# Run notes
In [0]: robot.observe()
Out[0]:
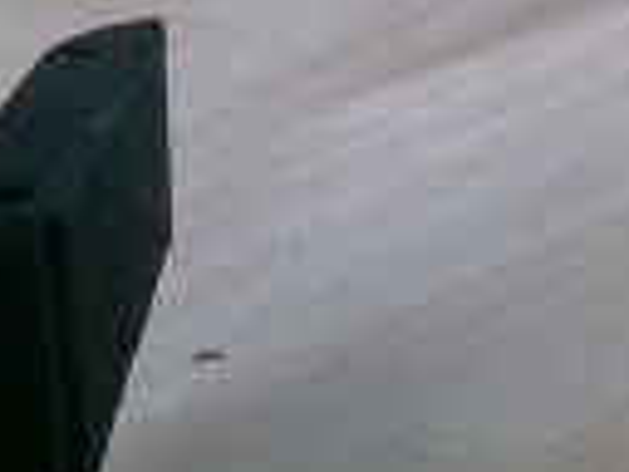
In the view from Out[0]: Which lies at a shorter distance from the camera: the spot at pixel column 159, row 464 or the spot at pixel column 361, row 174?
That would be the spot at pixel column 159, row 464.
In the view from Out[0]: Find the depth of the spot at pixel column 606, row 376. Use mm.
About 137 millimeters.
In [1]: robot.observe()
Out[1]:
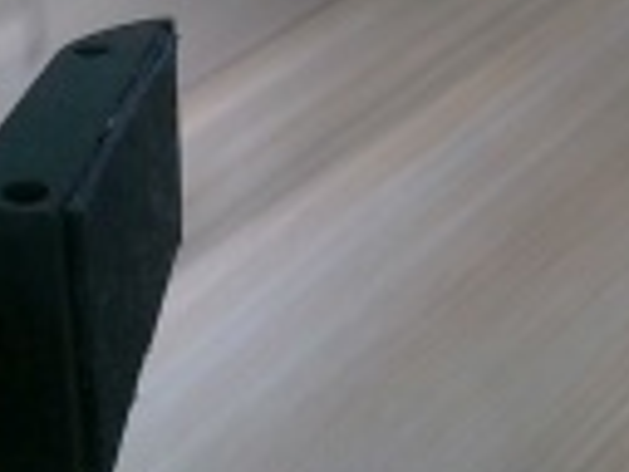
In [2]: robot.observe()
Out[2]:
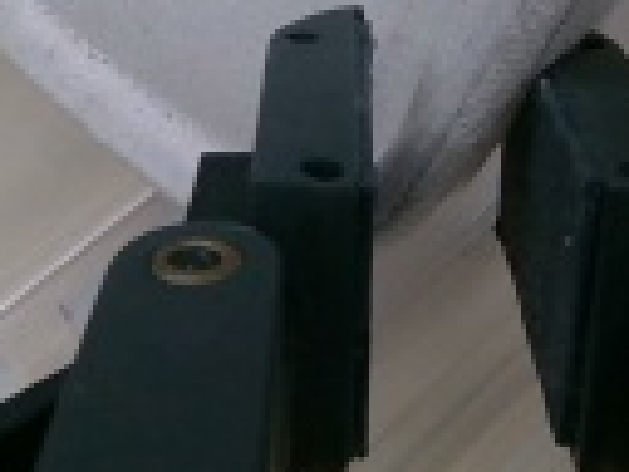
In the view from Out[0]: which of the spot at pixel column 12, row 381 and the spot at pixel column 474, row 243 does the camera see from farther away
I think the spot at pixel column 474, row 243.
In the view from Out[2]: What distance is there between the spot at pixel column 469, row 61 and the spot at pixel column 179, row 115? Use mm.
Approximately 81 millimeters.
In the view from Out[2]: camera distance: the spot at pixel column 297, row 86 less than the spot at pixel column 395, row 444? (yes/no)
yes
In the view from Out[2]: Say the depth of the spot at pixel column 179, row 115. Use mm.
The spot at pixel column 179, row 115 sits about 175 millimeters away.
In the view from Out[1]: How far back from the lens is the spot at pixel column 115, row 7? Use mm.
172 millimeters, roughly.
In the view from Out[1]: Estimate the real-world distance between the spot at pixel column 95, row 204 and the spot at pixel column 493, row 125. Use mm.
Roughly 129 millimeters.
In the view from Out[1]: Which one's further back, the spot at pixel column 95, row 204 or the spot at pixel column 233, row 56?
Farther: the spot at pixel column 233, row 56
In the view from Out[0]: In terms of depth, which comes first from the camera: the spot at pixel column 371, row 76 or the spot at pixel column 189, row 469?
Closer: the spot at pixel column 189, row 469
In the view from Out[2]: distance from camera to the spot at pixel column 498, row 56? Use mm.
I'd say 100 millimeters.
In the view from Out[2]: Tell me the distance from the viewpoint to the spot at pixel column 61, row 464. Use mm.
Around 61 millimeters.
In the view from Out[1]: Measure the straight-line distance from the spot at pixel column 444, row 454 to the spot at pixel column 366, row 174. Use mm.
About 52 millimeters.
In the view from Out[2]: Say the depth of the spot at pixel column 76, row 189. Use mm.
That's 255 millimeters.
